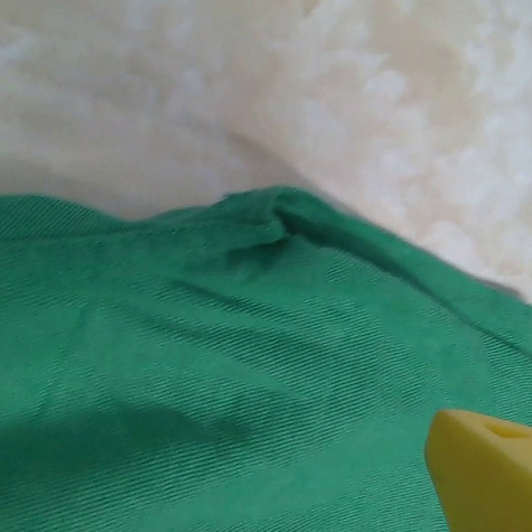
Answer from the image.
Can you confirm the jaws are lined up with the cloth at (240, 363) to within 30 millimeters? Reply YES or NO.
NO.

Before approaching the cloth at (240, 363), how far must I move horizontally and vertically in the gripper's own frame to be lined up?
Right by 1.2 centimeters / down by 3.9 centimeters.

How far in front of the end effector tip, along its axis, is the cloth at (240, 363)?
7.1 centimeters.

